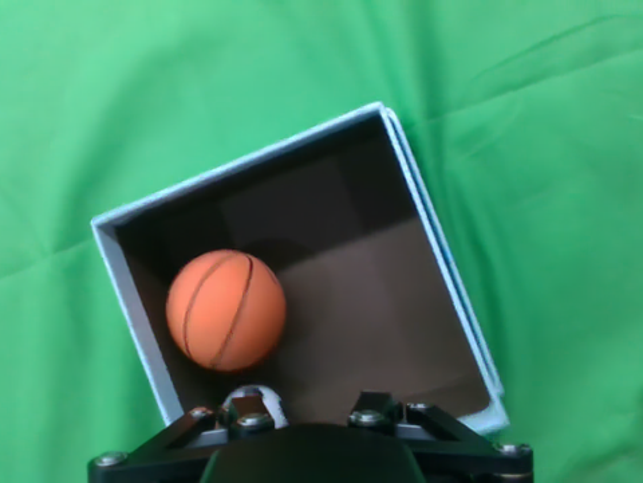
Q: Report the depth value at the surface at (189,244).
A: About 13.7 inches.
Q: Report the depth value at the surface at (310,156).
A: About 13.1 inches.
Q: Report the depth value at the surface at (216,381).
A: About 13.4 inches.
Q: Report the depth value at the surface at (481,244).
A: About 13.1 inches.
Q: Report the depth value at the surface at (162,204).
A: About 11.8 inches.
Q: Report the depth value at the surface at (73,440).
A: About 14.3 inches.
